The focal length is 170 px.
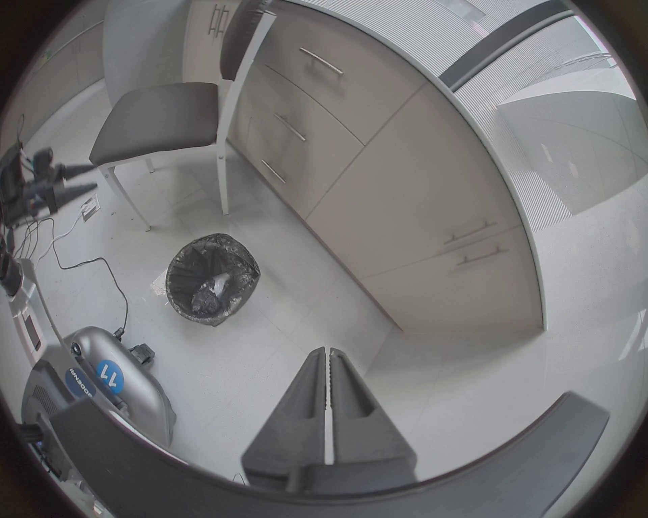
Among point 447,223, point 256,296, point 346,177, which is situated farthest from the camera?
point 256,296

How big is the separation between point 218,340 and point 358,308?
694mm

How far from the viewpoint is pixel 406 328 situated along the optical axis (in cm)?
84.0

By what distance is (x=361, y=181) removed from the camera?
0.489 metres

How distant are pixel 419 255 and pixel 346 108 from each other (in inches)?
18.88

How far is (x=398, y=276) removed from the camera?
0.643m

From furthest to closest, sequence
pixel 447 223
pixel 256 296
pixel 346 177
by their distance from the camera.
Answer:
pixel 256 296
pixel 346 177
pixel 447 223

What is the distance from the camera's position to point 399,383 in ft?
2.102

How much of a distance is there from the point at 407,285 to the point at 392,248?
0.601 feet

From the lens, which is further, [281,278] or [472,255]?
[281,278]

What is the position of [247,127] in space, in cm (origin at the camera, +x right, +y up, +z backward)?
(-32.5, 55.6, -60.1)

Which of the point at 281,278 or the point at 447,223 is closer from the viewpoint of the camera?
the point at 447,223

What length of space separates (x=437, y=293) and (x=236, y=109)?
1.107 metres

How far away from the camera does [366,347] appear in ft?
2.887

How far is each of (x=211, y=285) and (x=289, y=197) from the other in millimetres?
480

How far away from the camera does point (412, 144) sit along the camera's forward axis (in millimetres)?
337

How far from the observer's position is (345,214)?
616 millimetres

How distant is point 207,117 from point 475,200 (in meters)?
0.738

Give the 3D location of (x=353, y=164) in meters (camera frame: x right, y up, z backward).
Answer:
(0.086, 0.272, -0.465)

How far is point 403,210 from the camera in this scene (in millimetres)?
466

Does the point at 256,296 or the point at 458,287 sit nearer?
the point at 458,287

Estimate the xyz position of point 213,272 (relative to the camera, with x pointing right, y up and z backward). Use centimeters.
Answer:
(-38.7, -5.1, -54.6)

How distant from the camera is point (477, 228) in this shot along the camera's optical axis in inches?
14.01
